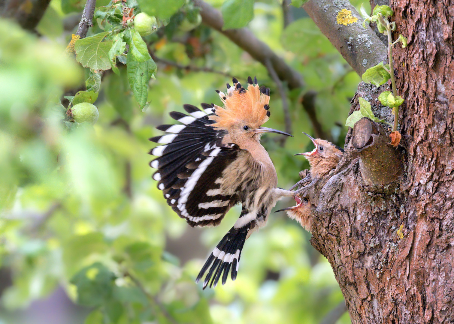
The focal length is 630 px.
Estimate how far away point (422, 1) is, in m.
0.739
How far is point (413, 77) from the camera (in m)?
0.758
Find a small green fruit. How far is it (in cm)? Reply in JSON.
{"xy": [85, 113], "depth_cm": 78.4}
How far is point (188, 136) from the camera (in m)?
0.929
